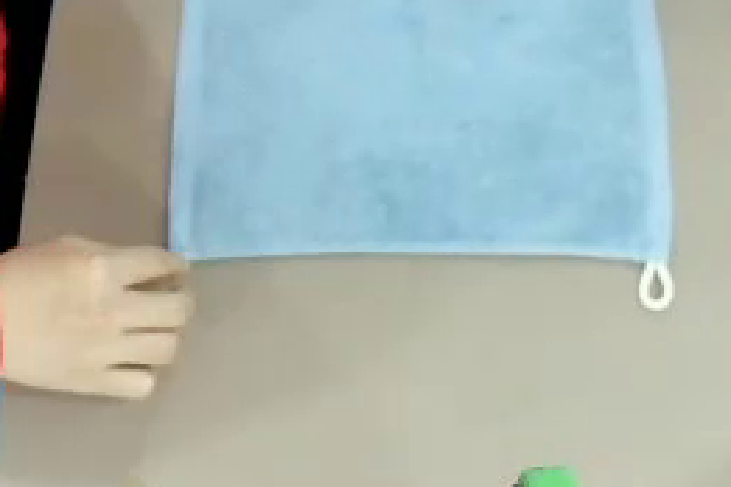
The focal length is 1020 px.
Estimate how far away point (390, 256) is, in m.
0.677
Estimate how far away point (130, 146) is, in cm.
73.7
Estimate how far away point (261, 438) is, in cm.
65.6
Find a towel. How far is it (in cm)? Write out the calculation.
Position in the image: (421, 54)
Opposite edges: (177, 58), (662, 58)
Apparent span = 662 - 177 = 485 px
Real span: about 35.8 cm
Distance = focal length * real span / apparent span = 1020 * 35.8 / 485 = 75.3 cm
